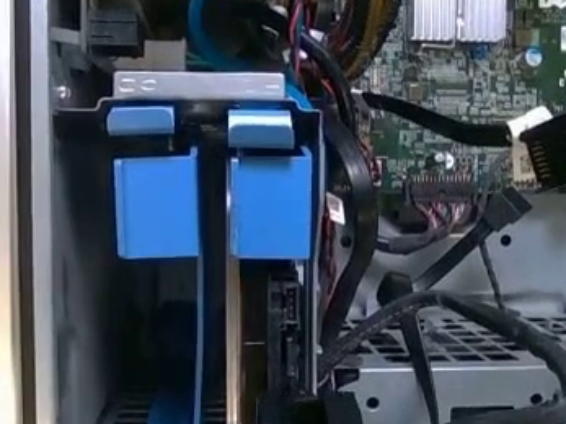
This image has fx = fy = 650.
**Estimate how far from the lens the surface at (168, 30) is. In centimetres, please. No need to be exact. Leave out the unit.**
24

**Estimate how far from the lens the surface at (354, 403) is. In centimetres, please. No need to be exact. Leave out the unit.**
15

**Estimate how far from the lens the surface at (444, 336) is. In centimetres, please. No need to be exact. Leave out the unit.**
28

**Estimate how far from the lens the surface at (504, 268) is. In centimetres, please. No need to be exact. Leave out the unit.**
33

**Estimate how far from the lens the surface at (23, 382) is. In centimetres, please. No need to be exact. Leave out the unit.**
15

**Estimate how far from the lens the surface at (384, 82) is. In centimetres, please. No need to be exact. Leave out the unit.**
31

